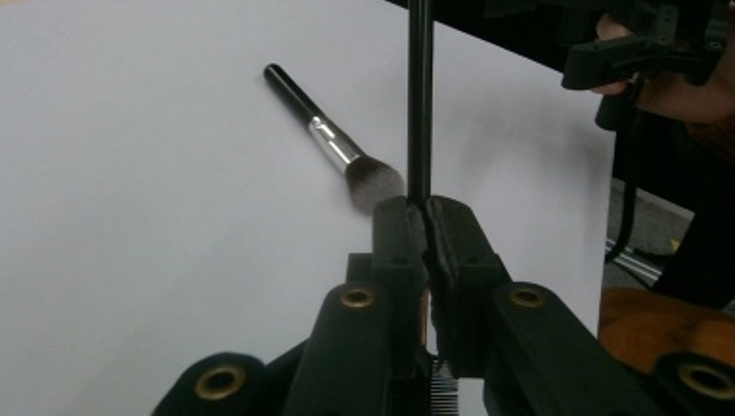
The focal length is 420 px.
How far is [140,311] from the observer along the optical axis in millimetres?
197

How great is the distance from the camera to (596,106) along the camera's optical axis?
44.2 cm

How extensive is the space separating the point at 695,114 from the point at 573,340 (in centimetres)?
31.9

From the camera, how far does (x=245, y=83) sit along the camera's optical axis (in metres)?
0.333

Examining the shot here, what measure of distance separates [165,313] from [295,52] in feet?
0.878

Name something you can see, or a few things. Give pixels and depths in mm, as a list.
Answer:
- powder brush [332,152]: 284 mm
- thin black long-handled brush [418,91]: 95 mm

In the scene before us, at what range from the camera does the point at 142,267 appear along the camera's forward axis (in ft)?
0.697

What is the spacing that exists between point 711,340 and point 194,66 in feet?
1.420

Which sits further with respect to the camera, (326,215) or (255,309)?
(326,215)

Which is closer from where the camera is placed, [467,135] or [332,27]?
[467,135]

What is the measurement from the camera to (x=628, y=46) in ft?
0.664

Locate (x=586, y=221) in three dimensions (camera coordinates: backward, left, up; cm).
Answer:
(-31.0, -16.7, -1.0)

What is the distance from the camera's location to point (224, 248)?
23.0 centimetres

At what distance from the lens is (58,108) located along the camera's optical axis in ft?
0.898

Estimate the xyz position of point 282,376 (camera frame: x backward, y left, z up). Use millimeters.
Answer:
(-66, 13, -26)

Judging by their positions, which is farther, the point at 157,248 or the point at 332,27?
the point at 332,27

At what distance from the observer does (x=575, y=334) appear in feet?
0.200

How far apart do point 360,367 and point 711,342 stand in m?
0.333
